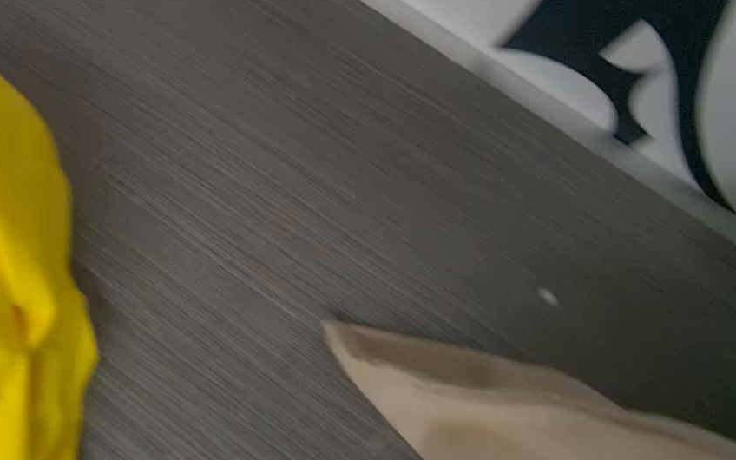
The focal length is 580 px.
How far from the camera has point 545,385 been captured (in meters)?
0.407

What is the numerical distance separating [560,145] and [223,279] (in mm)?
252

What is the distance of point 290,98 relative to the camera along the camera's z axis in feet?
1.304

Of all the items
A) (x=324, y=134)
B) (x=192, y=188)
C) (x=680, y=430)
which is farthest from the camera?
(x=324, y=134)

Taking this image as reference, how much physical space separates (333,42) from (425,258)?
0.500ft

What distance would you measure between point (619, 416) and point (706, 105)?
0.234m

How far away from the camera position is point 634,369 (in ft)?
1.415

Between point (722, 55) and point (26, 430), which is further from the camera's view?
point (722, 55)

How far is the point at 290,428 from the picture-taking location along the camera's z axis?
344 mm

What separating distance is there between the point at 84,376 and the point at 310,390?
130mm

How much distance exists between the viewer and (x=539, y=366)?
1.343 feet

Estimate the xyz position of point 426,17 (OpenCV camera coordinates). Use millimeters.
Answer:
(40, -155, 479)

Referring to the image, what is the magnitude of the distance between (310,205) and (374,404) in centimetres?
11.7

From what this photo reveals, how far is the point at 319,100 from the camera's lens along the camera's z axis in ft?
1.328

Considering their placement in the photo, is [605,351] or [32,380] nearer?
[32,380]

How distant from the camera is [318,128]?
399 mm

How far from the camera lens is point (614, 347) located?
43.1 cm

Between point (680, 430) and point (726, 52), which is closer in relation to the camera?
point (680, 430)

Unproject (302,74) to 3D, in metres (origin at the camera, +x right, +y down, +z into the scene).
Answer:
(-0.047, -0.101, 0.405)

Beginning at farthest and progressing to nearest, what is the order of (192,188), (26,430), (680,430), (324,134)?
(324,134) > (192,188) > (680,430) > (26,430)

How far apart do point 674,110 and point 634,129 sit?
31 mm

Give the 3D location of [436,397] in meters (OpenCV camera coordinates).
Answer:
(0.030, 0.083, 0.348)

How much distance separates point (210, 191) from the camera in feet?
1.183
